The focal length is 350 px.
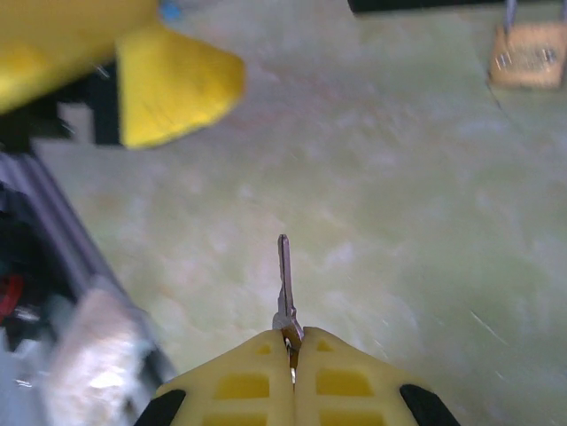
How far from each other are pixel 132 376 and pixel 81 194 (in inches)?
7.80

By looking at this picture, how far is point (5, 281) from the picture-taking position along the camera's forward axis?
0.298 meters

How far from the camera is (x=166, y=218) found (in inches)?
10.16

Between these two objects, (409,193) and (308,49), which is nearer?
(409,193)

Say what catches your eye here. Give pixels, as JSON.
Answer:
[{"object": "key", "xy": [283, 280]}]

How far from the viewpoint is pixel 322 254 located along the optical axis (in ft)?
0.608

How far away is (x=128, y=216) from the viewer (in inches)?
11.07

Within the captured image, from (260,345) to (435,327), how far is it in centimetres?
9.8

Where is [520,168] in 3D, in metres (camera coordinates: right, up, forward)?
(0.106, 0.021, 0.154)

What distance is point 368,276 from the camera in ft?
0.555

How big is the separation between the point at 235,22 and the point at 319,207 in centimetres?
21.9

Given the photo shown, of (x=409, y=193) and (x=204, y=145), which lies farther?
(x=204, y=145)

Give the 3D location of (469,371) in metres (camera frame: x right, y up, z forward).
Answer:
(0.073, -0.062, 0.135)

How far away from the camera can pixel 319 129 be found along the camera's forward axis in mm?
219

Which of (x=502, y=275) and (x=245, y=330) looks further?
(x=245, y=330)

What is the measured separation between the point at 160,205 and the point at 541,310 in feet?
0.792

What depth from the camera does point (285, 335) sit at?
8.7cm

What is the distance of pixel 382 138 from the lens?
19.5 centimetres
